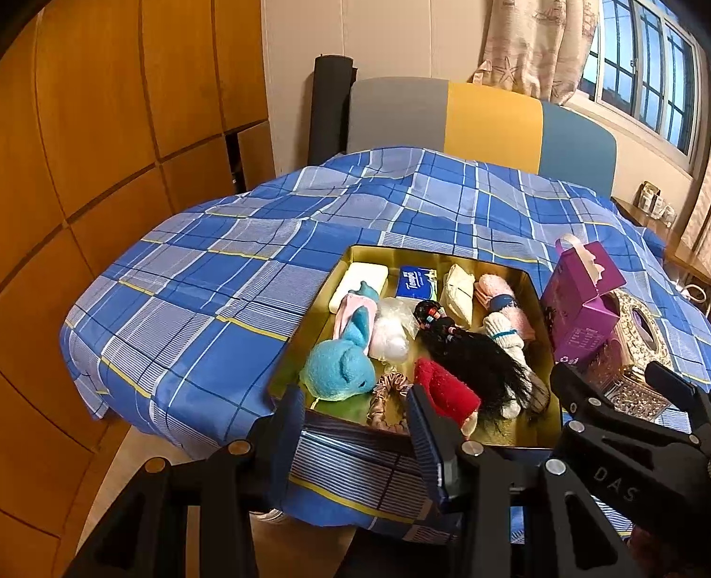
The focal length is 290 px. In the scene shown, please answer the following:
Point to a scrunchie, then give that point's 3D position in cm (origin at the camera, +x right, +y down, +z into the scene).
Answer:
[389,401], at (3.5, 11.2, 27.3)

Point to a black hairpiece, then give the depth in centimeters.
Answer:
[479, 358], 25.9 centimeters

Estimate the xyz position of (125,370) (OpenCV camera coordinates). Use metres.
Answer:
(-0.336, 0.109, 0.313)

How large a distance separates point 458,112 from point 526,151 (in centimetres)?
28.7

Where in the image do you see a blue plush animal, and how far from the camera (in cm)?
[342,368], 24.4 cm

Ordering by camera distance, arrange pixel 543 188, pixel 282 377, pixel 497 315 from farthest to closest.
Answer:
pixel 543 188, pixel 497 315, pixel 282 377

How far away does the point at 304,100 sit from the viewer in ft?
3.984

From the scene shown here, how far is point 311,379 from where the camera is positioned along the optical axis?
256 millimetres

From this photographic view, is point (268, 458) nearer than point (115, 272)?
Yes

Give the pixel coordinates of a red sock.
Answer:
(444,387)

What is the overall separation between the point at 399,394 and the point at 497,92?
3.725 ft

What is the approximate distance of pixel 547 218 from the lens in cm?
69.4

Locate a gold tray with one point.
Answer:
(437, 252)

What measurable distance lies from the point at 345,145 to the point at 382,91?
0.955 feet

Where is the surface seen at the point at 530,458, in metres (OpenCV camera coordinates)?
(0.152, 0.141, 0.184)

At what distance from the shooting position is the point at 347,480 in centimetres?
22.2

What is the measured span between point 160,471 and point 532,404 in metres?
0.316

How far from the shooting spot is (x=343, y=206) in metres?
0.656

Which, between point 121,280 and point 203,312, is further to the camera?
point 121,280

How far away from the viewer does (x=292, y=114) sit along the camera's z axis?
1.274 m

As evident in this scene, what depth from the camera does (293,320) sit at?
38.3cm

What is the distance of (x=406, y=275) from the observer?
1.282 ft
